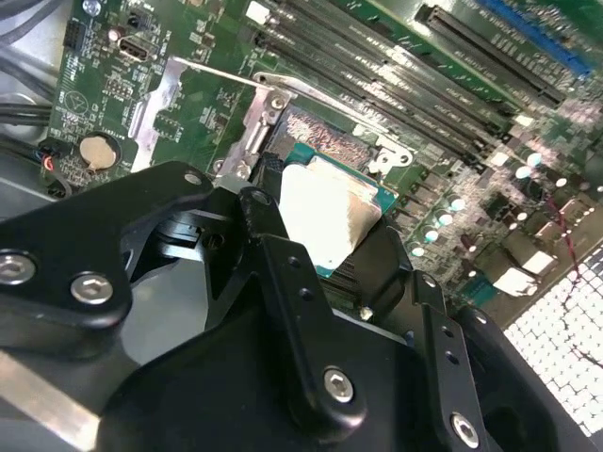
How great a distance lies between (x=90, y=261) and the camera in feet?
0.212

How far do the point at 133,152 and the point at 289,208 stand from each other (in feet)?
0.415

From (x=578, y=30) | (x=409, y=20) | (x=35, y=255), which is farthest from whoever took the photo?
(x=409, y=20)

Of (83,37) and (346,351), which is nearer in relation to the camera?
(346,351)

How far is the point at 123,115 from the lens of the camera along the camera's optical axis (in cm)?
20.7

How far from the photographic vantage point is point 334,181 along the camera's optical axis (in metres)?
0.137

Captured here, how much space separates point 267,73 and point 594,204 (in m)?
0.209

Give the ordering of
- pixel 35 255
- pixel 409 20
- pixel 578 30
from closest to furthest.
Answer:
pixel 35 255 → pixel 578 30 → pixel 409 20

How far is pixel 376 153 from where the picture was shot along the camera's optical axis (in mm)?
219

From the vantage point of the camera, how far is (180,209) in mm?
95

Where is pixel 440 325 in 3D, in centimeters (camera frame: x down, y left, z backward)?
(2.6, -3.6, -9.4)

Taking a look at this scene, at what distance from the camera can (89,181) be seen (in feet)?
0.747

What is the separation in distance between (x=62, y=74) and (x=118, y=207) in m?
0.163

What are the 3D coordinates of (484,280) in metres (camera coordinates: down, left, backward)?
(0.040, -0.132, -0.266)

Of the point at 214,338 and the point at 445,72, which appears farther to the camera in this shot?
the point at 445,72

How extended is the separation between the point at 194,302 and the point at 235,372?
0.166 meters

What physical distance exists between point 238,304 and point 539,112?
0.685ft

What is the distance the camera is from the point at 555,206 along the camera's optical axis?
23.1 cm

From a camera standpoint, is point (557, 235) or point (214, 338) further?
point (557, 235)

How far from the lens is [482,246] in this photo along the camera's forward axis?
0.257 m

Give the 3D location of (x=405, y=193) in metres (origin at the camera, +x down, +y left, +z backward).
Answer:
(-0.019, -0.066, -0.235)

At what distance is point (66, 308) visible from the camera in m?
0.056

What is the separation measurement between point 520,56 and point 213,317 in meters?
0.204
